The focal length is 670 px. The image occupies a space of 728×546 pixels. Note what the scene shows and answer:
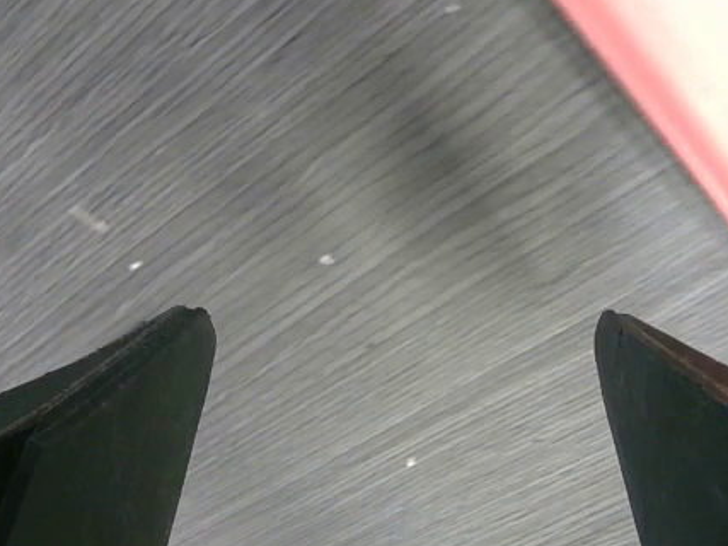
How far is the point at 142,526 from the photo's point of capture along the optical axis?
0.386 feet

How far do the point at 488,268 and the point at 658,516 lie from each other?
0.080 metres

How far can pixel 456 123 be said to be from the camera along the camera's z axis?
0.530 feet

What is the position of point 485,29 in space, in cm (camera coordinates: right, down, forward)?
(2.8, -5.6, 15.1)

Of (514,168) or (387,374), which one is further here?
(387,374)

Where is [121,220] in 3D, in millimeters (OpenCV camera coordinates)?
(-66, -15, 190)

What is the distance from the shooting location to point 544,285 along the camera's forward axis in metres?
0.177

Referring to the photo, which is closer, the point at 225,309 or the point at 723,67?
the point at 723,67

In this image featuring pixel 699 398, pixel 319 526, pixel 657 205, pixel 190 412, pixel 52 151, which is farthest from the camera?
pixel 319 526

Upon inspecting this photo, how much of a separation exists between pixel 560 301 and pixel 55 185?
0.141 m

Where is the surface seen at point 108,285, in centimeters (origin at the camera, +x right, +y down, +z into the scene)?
(-7.4, 0.3, 20.0)

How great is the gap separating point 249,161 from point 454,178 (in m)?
0.053

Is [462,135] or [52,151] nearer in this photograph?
[462,135]

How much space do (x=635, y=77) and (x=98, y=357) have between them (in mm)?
126

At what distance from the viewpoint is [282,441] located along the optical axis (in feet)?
0.708

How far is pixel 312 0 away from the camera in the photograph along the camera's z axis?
0.508ft

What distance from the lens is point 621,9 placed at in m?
0.143

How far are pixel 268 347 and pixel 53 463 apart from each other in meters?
0.113

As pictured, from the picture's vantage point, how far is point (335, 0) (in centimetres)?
15.4

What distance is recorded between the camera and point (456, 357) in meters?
0.192

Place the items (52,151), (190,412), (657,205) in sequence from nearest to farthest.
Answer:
(190,412)
(657,205)
(52,151)

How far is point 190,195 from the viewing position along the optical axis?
18.3cm

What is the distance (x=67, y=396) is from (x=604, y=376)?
0.345 feet
